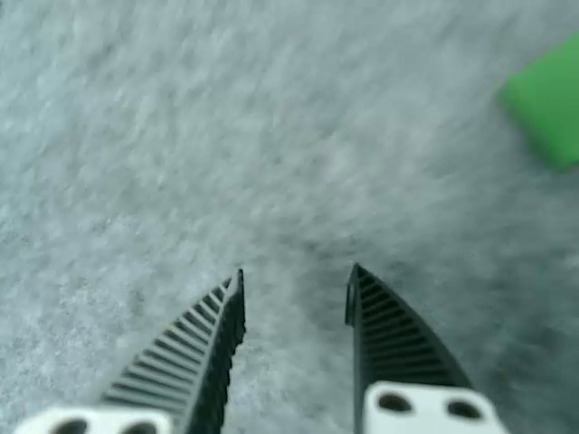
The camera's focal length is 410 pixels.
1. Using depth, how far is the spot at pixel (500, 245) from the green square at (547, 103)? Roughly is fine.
4 cm
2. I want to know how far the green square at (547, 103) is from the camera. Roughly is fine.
12 cm or so.
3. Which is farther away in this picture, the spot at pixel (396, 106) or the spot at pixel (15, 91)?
The more distant is the spot at pixel (15, 91).
